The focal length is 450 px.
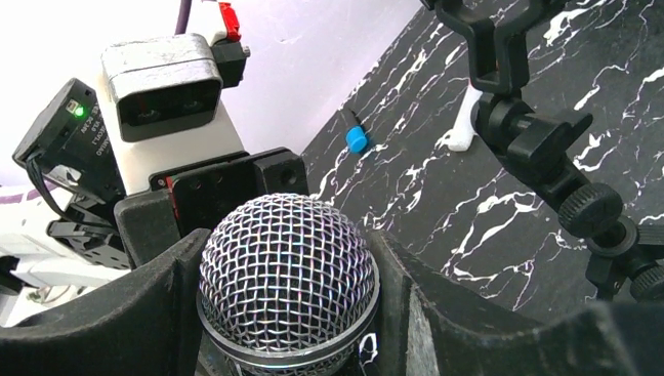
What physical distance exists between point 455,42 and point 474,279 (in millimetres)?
310

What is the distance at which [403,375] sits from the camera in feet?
0.321

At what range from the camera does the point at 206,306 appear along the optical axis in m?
0.108

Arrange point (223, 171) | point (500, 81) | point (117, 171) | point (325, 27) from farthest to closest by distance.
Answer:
1. point (325, 27)
2. point (117, 171)
3. point (223, 171)
4. point (500, 81)

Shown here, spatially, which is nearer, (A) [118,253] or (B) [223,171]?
(B) [223,171]

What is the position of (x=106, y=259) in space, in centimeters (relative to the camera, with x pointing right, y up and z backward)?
(-16.8, -5.3, -32.3)

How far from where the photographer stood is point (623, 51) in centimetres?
36.6

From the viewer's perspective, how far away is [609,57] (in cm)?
37.4

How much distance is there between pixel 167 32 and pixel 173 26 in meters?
0.012

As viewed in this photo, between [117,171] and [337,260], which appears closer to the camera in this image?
[337,260]

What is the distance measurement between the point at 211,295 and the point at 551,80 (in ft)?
1.298

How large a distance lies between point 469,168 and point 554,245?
12.0cm

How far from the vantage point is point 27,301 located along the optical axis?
491 mm

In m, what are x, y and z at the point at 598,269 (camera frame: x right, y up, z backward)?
(0.130, -0.040, -0.220)

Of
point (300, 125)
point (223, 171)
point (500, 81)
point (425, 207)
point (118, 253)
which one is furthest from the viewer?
point (300, 125)

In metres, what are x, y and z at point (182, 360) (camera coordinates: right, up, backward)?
(-0.037, -0.042, -0.107)

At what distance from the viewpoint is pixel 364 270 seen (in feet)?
0.375

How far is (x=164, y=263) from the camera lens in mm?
106

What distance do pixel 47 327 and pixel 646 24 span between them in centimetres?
44.7

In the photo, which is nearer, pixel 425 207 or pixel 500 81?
pixel 500 81

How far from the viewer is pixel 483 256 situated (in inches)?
14.69

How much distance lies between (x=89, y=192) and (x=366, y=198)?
0.339 metres

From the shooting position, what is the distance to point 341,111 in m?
0.671
